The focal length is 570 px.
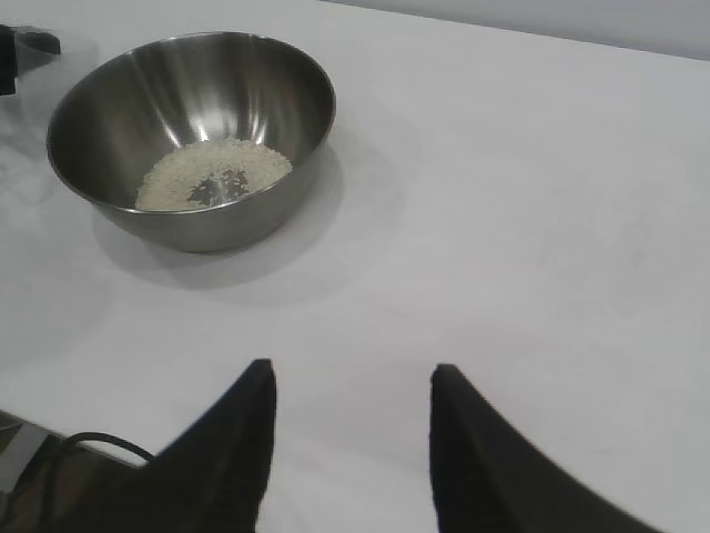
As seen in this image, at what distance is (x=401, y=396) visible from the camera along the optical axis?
27.3 cm

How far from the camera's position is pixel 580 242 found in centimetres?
33.4

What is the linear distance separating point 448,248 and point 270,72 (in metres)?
0.16

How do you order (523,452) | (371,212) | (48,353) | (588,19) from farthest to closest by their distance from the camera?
(588,19), (371,212), (48,353), (523,452)

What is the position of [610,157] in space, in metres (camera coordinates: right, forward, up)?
(0.167, 0.380, 0.064)

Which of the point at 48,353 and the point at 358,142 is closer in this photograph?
the point at 48,353

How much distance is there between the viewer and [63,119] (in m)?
0.32

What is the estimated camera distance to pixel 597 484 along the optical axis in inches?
9.75

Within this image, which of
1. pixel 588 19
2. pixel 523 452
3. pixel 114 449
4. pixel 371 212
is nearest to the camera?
pixel 523 452

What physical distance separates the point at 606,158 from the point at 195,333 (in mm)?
282

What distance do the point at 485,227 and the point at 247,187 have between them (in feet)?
0.49

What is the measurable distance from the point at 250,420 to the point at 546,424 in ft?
0.68

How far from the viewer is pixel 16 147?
395 millimetres

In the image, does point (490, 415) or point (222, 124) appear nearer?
point (490, 415)

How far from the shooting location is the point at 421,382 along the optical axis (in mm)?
278

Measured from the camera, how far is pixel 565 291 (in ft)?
1.02

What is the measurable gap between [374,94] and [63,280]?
0.25 metres

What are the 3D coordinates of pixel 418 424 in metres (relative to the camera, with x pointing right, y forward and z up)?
(0.028, 0.265, -0.079)

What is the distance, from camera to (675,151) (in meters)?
0.38

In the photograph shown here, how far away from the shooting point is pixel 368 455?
0.840 ft

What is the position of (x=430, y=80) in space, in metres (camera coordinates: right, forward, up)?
(0.055, 0.438, 0.133)

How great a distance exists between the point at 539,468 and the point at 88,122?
1.079 feet

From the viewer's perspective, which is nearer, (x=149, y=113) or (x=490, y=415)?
(x=490, y=415)
